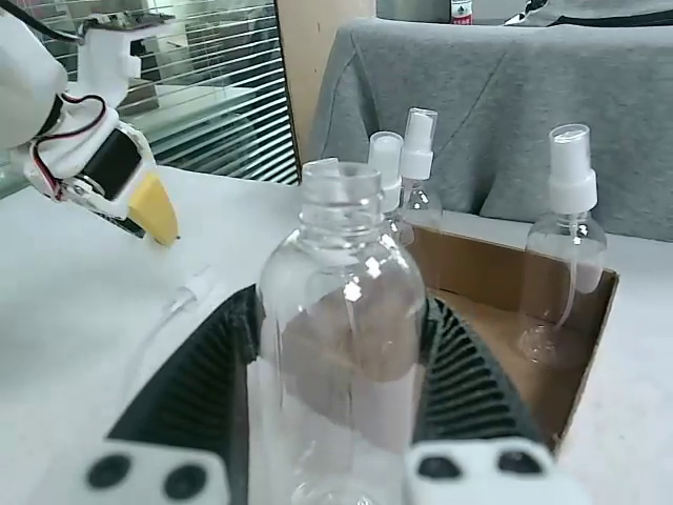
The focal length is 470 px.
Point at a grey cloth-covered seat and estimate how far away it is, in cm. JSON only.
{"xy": [505, 95], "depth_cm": 38.7}
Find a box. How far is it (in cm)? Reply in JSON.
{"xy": [489, 276], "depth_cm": 32.9}
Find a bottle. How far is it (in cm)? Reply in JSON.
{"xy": [339, 347], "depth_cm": 12.2}
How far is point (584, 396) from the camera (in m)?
0.300
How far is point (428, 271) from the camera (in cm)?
33.9
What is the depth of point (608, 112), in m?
0.360
